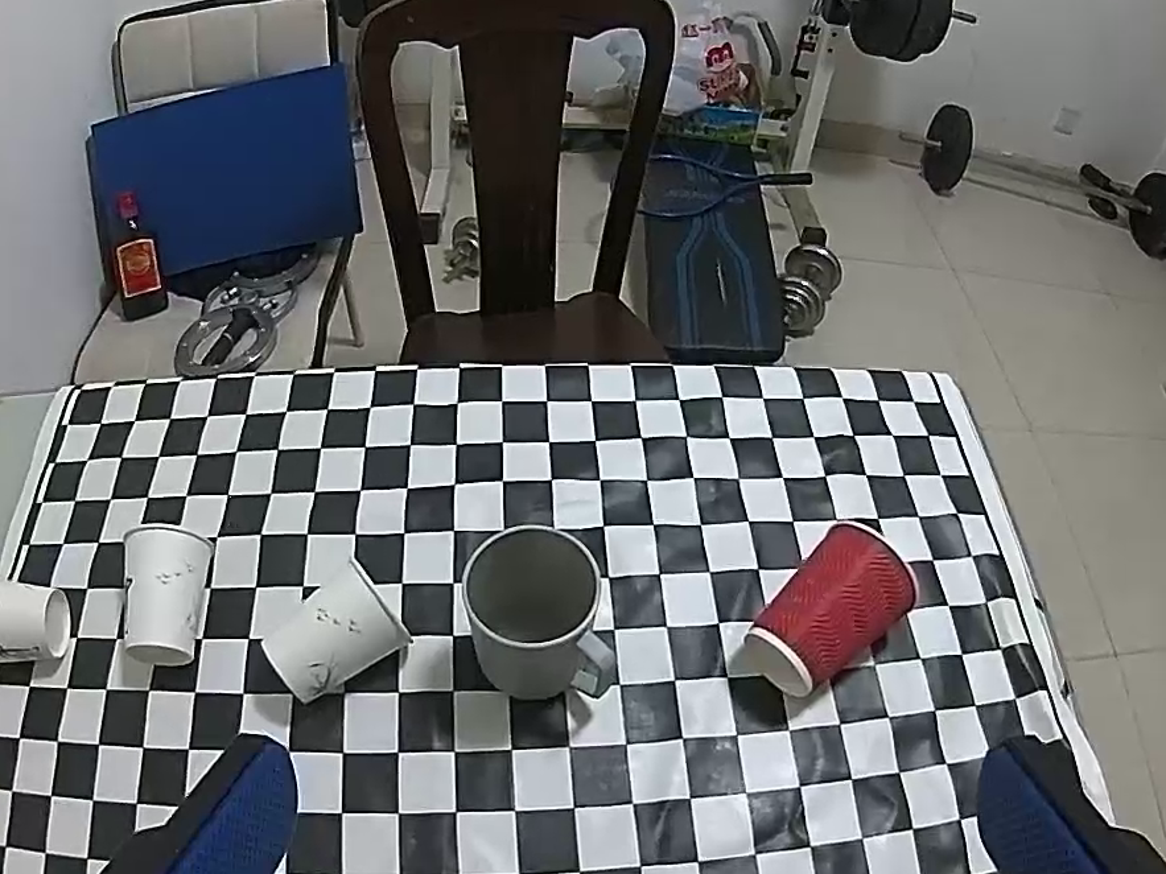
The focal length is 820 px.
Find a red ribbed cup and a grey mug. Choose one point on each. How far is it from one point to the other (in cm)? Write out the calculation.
Red ribbed cup: pixel (832, 605), depth ~ 51.1 cm
Grey mug: pixel (531, 610), depth ~ 51.9 cm
Difference across the image ~ 19.3 cm
Depth difference = 51.9 - 51.1 = 0.8 cm
Distance = sqrt(difference across the image**2 + depth difference**2) = sqrt(19.3**2 + 0.8**2) = 19.3 cm
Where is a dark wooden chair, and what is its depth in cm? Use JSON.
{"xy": [514, 143], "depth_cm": 98.1}
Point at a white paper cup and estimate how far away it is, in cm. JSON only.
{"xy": [9, 617], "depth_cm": 44.8}
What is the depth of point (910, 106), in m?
2.164
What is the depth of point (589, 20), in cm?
89.0
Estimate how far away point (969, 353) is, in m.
1.811
